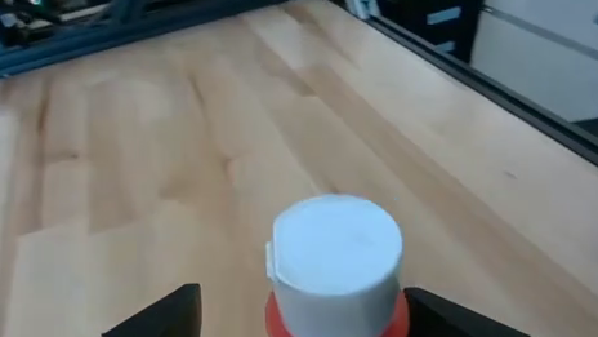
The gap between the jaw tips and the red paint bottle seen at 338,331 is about 2.8cm.
